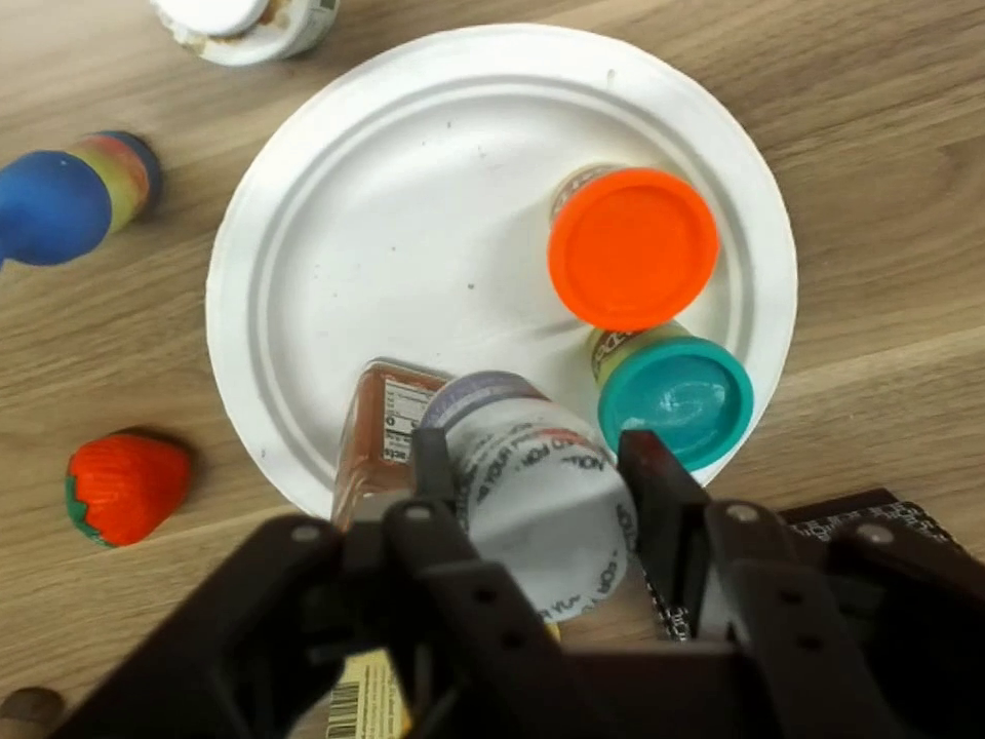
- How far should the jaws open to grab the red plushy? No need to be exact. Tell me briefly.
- Maybe 49 millimeters.
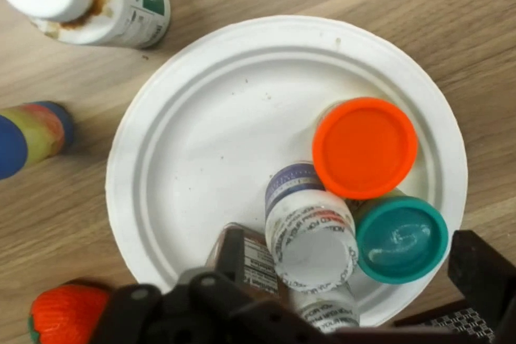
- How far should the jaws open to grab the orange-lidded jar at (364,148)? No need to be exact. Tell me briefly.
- Maybe 52 millimeters.
